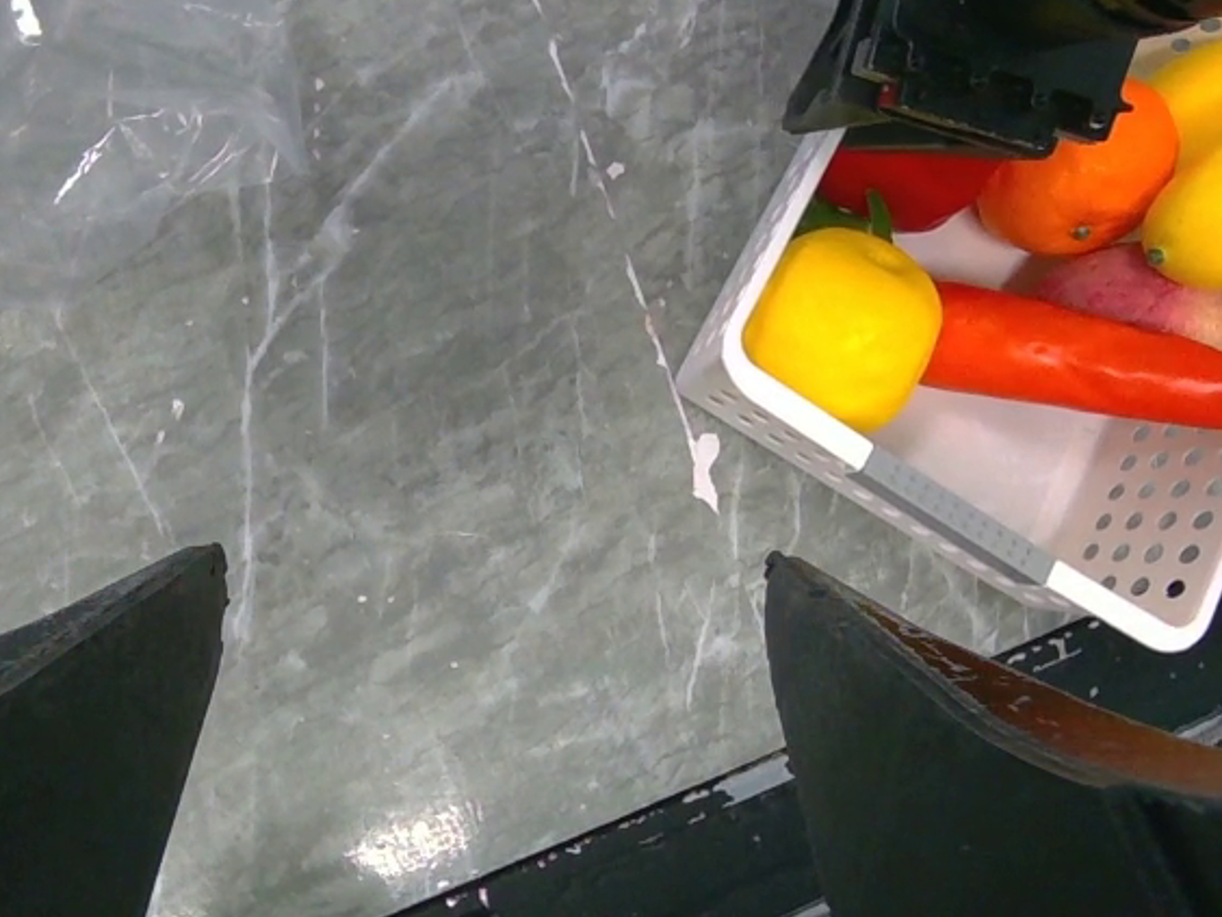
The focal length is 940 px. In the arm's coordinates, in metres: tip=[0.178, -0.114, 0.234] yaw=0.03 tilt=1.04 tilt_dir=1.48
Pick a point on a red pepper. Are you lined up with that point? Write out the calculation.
Red pepper: at (1028, 350)
Going straight down, the gripper lands at: (399, 578)
Gap right in the picture ≈ 0.234 m
Gap up in the picture ≈ 0.089 m
Picture right, in the arm's axes = (cos(yaw), sin(yaw)) = (cos(0.03), sin(0.03)) = (1.000, 0.030)
Picture up, in the arm's axes = (-sin(yaw), cos(yaw)) = (-0.030, 1.000)
Move = gap right · picture right + gap up · picture up = 0.234 · (1.000, 0.030) + 0.089 · (-0.030, 1.000) = (0.231, 0.096) m
Goal = tip + move = (0.178, -0.114) + (0.231, 0.096) = (0.409, -0.018) m
Length of the move = √(0.231² + 0.096²) = 0.250 m
Lined up (within 0.02 m)? 0.250 ≥ 0.02, so no
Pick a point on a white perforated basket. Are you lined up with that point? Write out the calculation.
White perforated basket: at (1090, 508)
Going straight down, the gripper lands at: (399, 578)
Gap right in the picture ≈ 0.305 m
Gap up in the picture ≈ 0.034 m
Picture right, in the arm's axes = (cos(yaw), sin(yaw)) = (cos(0.03), sin(0.03)) = (1.000, 0.030)
Picture up, in the arm's axes = (-sin(yaw), cos(yaw)) = (-0.030, 1.000)
Move = gap right · picture right + gap up · picture up = 0.305 · (1.000, 0.030) + 0.034 · (-0.030, 1.000) = (0.304, 0.043) m
Goal = tip + move = (0.178, -0.114) + (0.304, 0.043) = (0.482, -0.071) m
Length of the move = √(0.304² + 0.043²) = 0.307 m
Lined up (within 0.02 m)? 0.307 ≥ 0.02, so no
